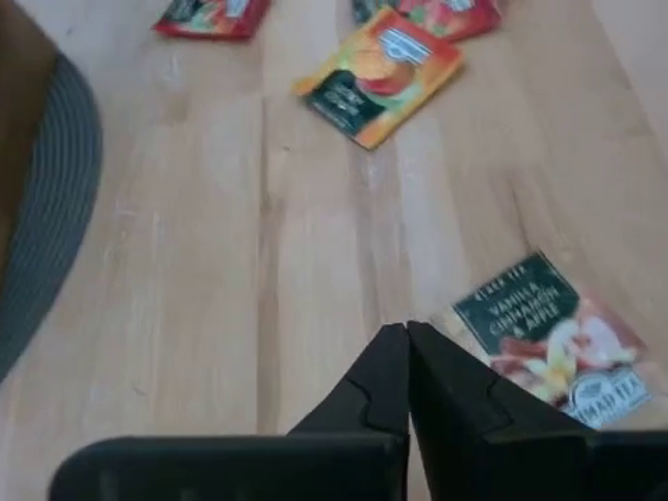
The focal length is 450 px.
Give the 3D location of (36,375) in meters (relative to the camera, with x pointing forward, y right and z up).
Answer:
(0.217, -0.139, -0.059)

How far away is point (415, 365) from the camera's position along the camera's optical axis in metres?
0.085

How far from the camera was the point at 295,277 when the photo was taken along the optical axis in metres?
0.206

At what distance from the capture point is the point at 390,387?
7.1cm

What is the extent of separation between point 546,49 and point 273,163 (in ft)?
0.509

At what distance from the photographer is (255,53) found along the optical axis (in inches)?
11.12

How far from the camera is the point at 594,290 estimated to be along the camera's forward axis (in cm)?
16.9

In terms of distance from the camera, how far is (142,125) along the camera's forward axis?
27.7 centimetres

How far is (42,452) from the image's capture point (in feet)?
0.652

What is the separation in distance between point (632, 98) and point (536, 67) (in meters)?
0.048

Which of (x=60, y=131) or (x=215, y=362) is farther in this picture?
(x=60, y=131)

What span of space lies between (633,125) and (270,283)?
0.594 feet

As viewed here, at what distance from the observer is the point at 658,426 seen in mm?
142

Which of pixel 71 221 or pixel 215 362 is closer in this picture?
pixel 215 362

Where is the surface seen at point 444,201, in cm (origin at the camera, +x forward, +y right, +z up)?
(20.5, 5.1, 2.3)

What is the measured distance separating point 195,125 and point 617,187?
0.222 m

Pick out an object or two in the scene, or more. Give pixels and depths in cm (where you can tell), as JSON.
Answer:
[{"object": "red sachet", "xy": [212, 14]}, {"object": "pale beige sachet", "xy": [558, 358], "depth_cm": 15.8}, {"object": "orange sachet", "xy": [382, 84], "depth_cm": 23.8}]

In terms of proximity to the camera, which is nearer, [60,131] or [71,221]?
[71,221]
